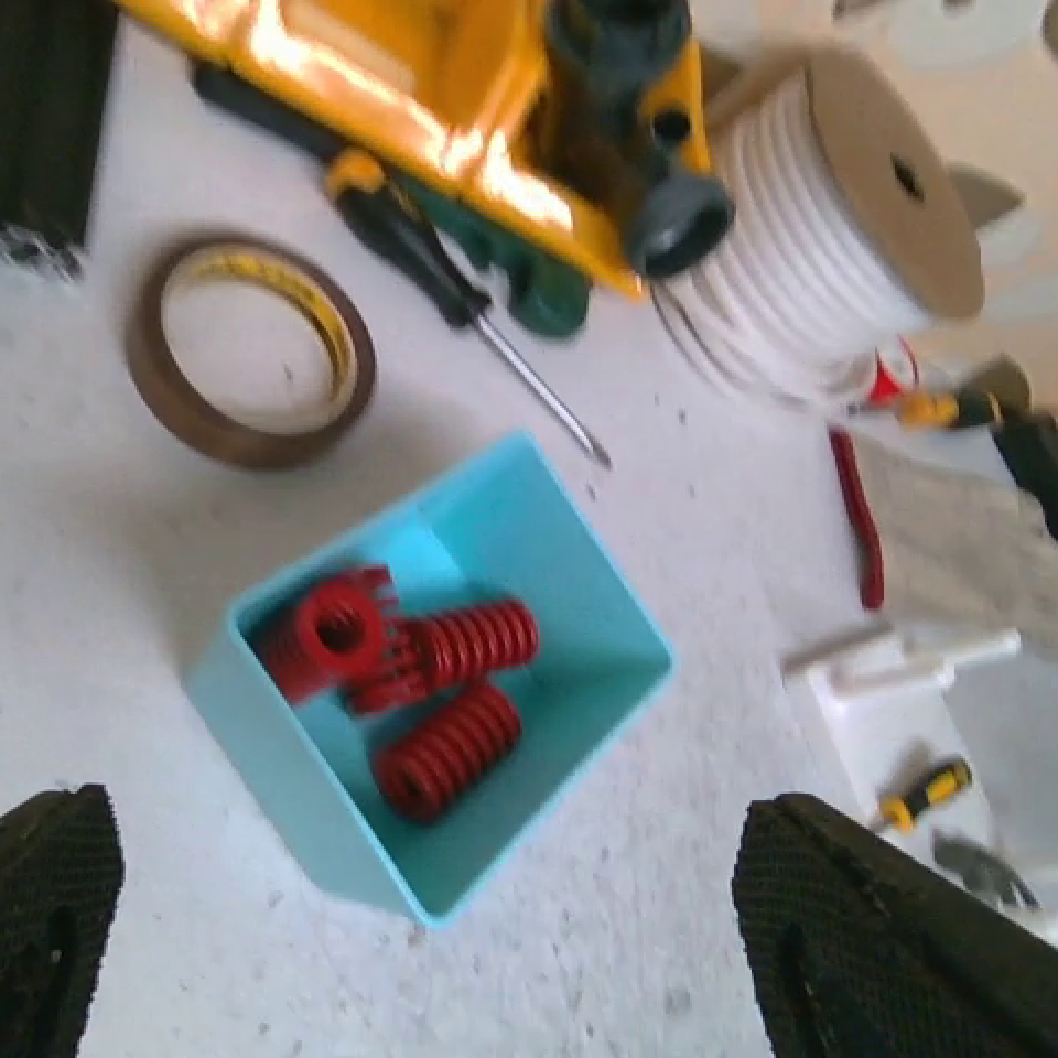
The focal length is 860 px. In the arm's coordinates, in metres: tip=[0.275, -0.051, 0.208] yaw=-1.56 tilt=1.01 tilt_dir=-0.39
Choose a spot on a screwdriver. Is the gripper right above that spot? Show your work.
Screwdriver: pixel (461, 298)
Where the gripper would land: (80, 909)
Offset right in the picture ~ 0.125 m
Offset up in the picture ~ 0.269 m
Picture right, in the arm's axes = (cos(yaw), sin(yaw)) = (cos(-1.56), sin(-1.56)) = (0.011, -1.000)
Picture up, in the arm's axes = (-sin(yaw), cos(yaw)) = (1.000, 0.011)
Move = offset right * picture right + offset up * picture up = 0.125 * (0.011, -1.000) + 0.269 * (1.000, 0.011) = (0.270, -0.122) m
New position = tip + move = (0.275, -0.051) + (0.270, -0.122) = (0.545, -0.173) m
Length of the move = sqrt(0.270**2 + (-0.122)**2) = 0.296 m
Lined up (within 0.02 m)? 0.296 >= 0.02, so no
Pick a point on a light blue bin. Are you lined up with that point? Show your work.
Light blue bin: pixel (594, 706)
Where the gripper would land: (80, 909)
Offset right in the picture ~ 0.164 m
Offset up in the picture ~ 0.072 m
Picture right, in the arm's axes = (cos(yaw), sin(yaw)) = (cos(-1.56), sin(-1.56)) = (0.011, -1.000)
Picture up, in the arm's axes = (-sin(yaw), cos(yaw)) = (1.000, 0.011)
Move = offset right * picture right + offset up * picture up = 0.164 * (0.011, -1.000) + 0.072 * (1.000, 0.011) = (0.074, -0.163) m
New position = tip + move = (0.275, -0.051) + (0.074, -0.163) = (0.349, -0.214) m
Length of the move = sqrt(0.074**2 + (-0.163)**2) = 0.179 m
Lined up (within 0.02 m)? 0.179 >= 0.02, so no
